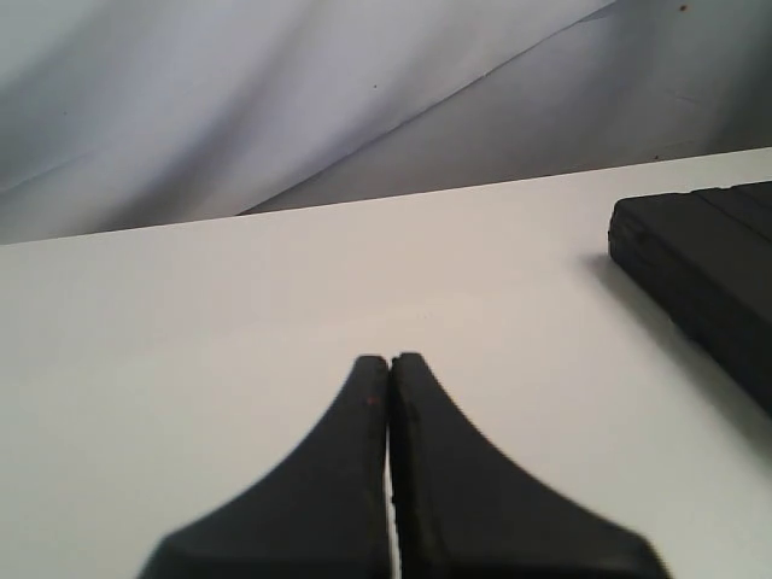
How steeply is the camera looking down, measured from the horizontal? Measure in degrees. 32°
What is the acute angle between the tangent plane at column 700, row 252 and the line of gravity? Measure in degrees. 89°
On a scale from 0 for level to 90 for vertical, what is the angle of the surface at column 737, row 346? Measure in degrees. 89°
